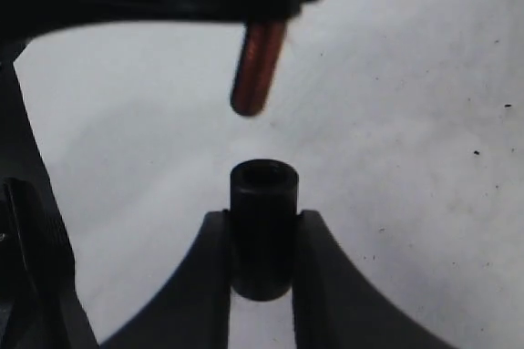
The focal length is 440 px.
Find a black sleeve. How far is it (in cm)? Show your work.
Position in the image: (264, 230)
Endpoints: (261, 301), (264, 159)
Size in pixels = √((264 - 261)² + (301 - 159)²) = 142 px
True size ≈ 3.6 cm
Depth = focal length × true size / size in pixels = 440 × 3.6 / 142 = 11.2 cm
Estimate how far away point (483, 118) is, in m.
0.25
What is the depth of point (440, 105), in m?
0.27
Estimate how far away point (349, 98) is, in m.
0.30
